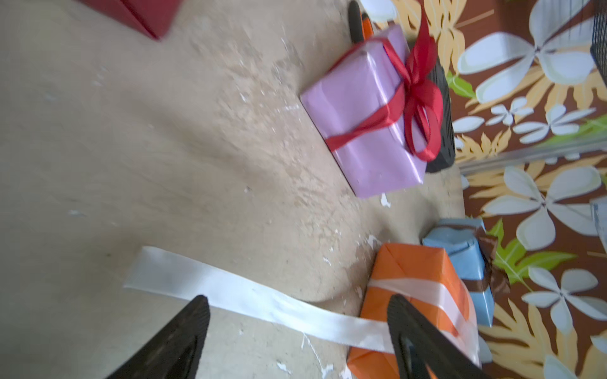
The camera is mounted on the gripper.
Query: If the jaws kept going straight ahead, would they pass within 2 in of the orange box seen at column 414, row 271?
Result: Nope.
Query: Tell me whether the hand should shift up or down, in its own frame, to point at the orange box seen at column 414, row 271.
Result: Shift down.
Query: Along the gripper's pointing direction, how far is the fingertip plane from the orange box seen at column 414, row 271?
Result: Estimated 0.101 m.
